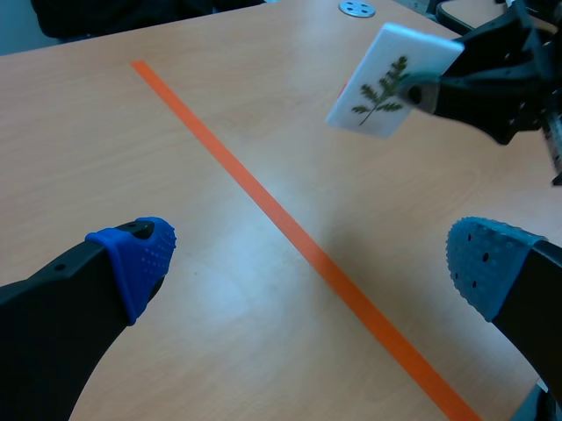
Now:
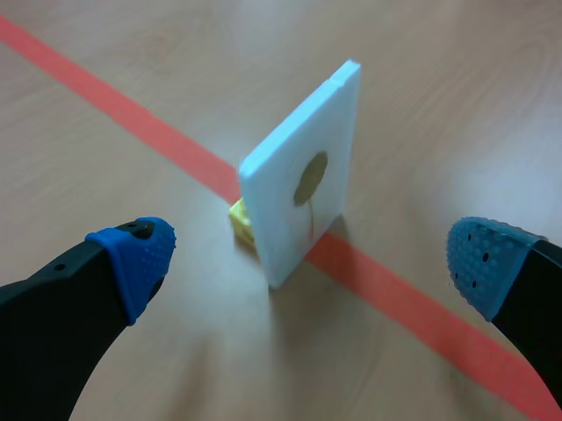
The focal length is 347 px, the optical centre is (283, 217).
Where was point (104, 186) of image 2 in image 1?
[207, 192]
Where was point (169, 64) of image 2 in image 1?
[252, 133]
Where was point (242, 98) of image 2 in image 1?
[289, 163]
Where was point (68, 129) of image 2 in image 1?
[192, 157]
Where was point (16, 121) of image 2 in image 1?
[165, 146]
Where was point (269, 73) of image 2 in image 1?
[306, 152]
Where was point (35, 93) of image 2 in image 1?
[176, 132]
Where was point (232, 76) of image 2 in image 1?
[285, 149]
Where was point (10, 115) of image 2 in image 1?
[162, 141]
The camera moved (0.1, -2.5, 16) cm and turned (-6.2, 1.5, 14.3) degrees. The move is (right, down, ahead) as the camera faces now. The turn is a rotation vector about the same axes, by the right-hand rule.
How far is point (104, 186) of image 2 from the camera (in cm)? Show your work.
Match in image 1: (207, 192)
Lens distortion: small
Corrected for the turn = (207, 192) rotated by (6.2, -1.5, -14.3) degrees = (188, 175)
Disparity in x = 188 - 104 = 84 px
Pixels from centre = 188 - 283 = -95 px
Depth = (focal length * move right - pixels from centre * move ahead) / disparity = (347 * 0.1 - (-95) * 16) / 84 = (34.7 - (-1520)) / 84 = 1554.7 / 84 = 18.5 cm
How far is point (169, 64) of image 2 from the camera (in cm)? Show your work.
Match in image 1: (252, 133)
Lens distortion: small
Corrected for the turn = (252, 133) rotated by (6.2, -1.5, -14.3) degrees = (216, 104)
Disparity in x = 216 - 169 = 47 px
Pixels from centre = 216 - 283 = -67 px
Depth = (focal length * move right - pixels from centre * move ahead) / disparity = (347 * 0.1 - (-67) * 16) / 47 = (34.7 - (-1072)) / 47 = 1106.7 / 47 = 23.5 cm
